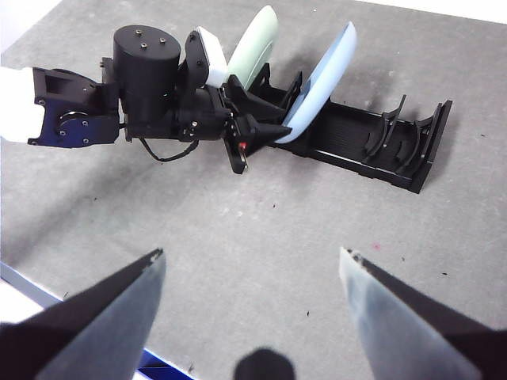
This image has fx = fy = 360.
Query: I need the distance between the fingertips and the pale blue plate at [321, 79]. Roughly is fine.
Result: Roughly 36 centimeters.
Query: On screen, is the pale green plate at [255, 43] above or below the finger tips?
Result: Above.
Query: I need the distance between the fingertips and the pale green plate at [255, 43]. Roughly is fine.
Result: Roughly 39 centimeters.
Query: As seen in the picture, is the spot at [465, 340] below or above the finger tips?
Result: Below.
